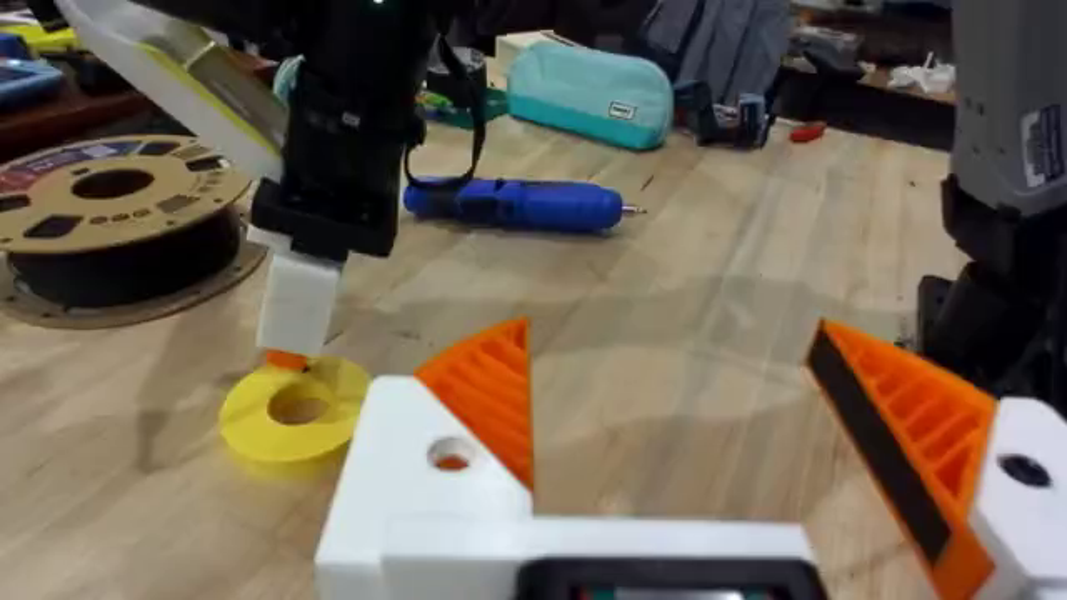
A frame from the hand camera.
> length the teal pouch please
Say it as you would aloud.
two hundred twenty-four millimetres
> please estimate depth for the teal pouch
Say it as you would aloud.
seven hundred sixty-one millimetres
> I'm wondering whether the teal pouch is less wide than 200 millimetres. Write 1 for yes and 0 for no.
1
